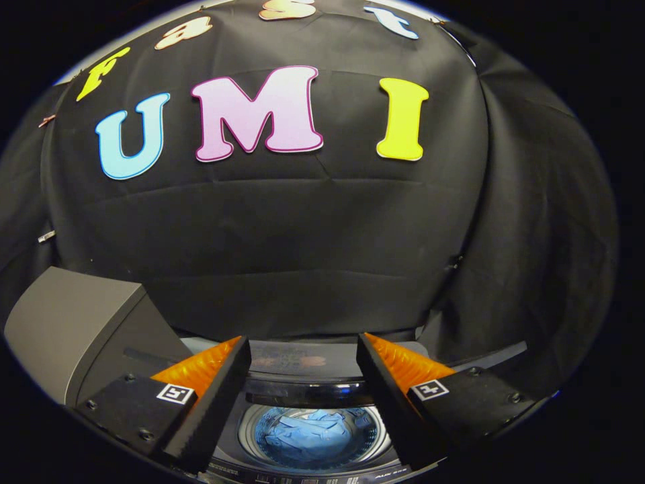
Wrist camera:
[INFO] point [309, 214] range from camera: 646 mm.
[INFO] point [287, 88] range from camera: 448 mm.
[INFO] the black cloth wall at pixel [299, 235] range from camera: 673 mm.
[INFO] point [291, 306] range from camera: 824 mm.
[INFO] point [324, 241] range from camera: 696 mm.
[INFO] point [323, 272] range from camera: 754 mm.
